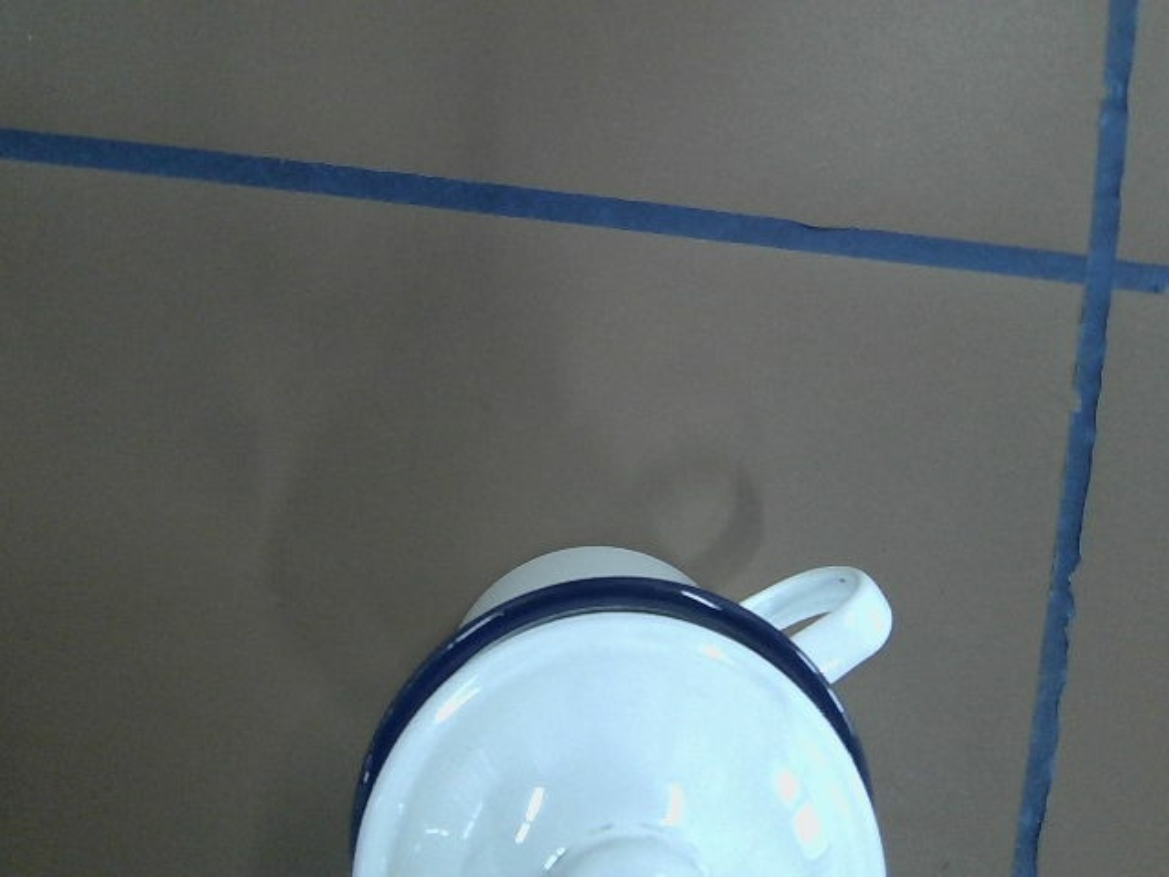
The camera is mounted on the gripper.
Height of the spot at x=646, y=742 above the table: 11.2 centimetres
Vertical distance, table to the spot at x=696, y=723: 11.0 centimetres
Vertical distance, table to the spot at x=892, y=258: 0.0 centimetres
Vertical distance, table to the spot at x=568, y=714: 10.9 centimetres
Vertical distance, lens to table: 27.5 centimetres
